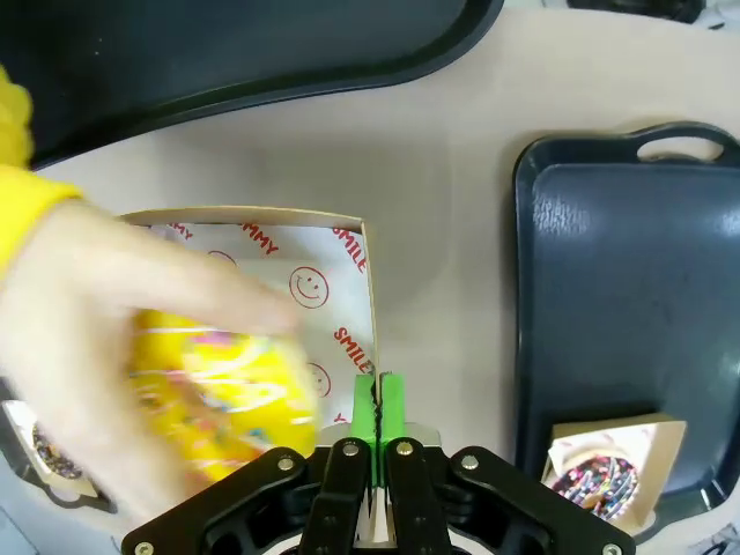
Prompt: Give the 3D distance separating the spot at pixel <98, 197> and the spot at pixel <39, 456>. [cm]
Response: 38.9 centimetres

Prompt: The spot at pixel <605, 103> and the spot at pixel <646, 524>: distance in cm?
Response: 42.7 centimetres

Prompt: how far between the spot at pixel <565, 448> and the spot at pixel <645, 515>
[cm]
Response: 15.6 centimetres

Prompt: Is the spot at pixel <605, 103> or the spot at pixel <646, 524> the nearer one?
Response: the spot at pixel <605, 103>

Prompt: Please tell me whether the spot at pixel <98, 197> or the spot at pixel <131, 525> is farther from the camera.
Response: the spot at pixel <131, 525>

Prompt: The spot at pixel <39, 456> is it farther from camera than the spot at pixel <565, 448>? (yes/no)
Response: yes

